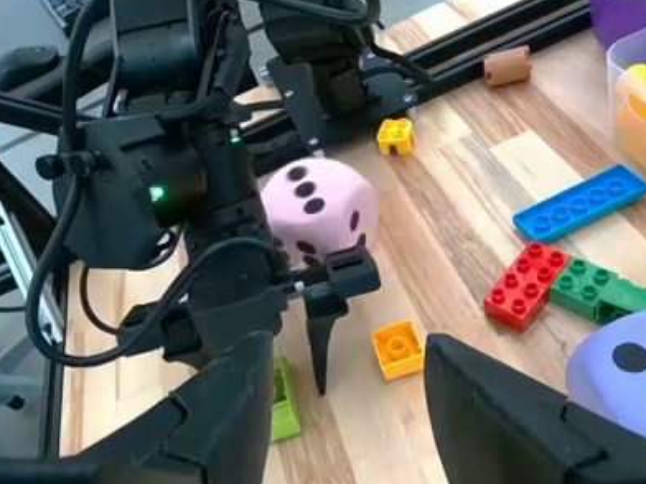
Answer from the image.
(1) Is it untrue that the pink die near column 320, row 200 is not left of the red block near column 518, row 298?
Solution: yes
(2) Suppose the image is a map with north at the top. Is the green block near column 287, row 422 north of the pink die near column 320, row 200?
Solution: no
(3) To move the red block near column 518, row 298 farther from the middle of the picture, which way would it have to go, right or left?
Solution: right
(4) Which side of the pink die near column 320, row 200 needs a block so the blue block near column 617, row 186 can't slide sideways into it, left or right, from the camera's view?
Solution: right
(5) Viewing this photo the right way up, on which side of the small yellow block near column 396, row 129 does the blue block near column 617, row 186 appear: right or left?
Solution: right
(6) If the arm must stay on the far side of the small yellow block near column 396, row 129 from the green block near column 287, row 422, which side of the small yellow block near column 396, row 129 should it be on, left or right?
Solution: right
